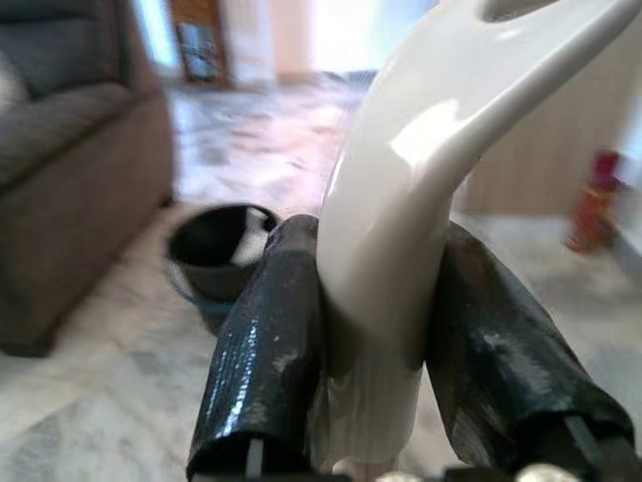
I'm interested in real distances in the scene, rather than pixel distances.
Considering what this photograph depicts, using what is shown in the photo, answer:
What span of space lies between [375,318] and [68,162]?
1.060 m

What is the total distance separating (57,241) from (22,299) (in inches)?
5.57

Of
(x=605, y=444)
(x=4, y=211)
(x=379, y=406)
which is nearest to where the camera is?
(x=605, y=444)

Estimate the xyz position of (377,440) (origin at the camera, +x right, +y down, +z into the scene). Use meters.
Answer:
(0.012, 0.045, 0.089)

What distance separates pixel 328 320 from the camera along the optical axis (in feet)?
0.226

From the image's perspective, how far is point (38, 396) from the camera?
887mm

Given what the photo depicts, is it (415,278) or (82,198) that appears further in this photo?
(82,198)

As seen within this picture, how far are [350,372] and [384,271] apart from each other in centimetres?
2.4

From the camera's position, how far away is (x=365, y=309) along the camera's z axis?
6.4cm

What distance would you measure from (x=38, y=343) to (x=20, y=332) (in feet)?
0.184

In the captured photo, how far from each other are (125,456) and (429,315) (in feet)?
3.044

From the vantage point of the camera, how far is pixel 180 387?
88.8 centimetres

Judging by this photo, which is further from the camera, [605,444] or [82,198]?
[82,198]

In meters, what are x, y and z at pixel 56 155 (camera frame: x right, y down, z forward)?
(-0.591, -0.182, 0.897)

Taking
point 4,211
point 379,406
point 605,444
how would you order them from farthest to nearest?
1. point 4,211
2. point 379,406
3. point 605,444

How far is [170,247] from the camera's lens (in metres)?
0.901

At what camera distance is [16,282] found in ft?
2.726

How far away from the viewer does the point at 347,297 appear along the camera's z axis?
0.064 m

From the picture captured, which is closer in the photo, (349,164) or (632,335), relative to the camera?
(349,164)

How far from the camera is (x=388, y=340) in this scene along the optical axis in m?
0.068

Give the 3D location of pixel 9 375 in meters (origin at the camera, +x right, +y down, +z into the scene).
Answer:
(-0.719, 0.318, 0.929)

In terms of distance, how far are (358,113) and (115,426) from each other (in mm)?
974

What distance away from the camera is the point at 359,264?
0.199 feet
